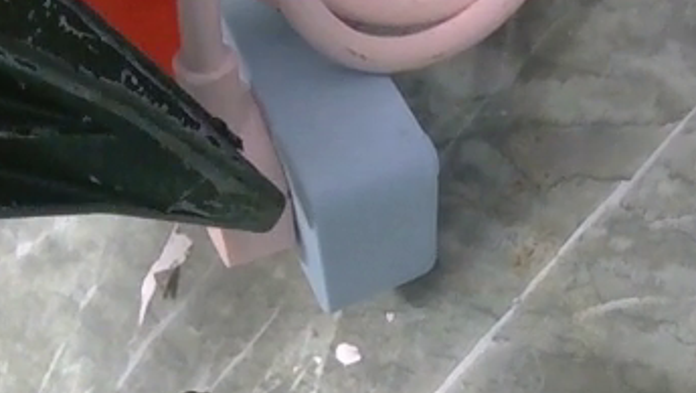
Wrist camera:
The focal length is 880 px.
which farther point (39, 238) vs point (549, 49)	Point (39, 238).
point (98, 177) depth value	15.0 centimetres.
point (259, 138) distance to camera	17.2 centimetres.
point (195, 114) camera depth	13.9 centimetres.
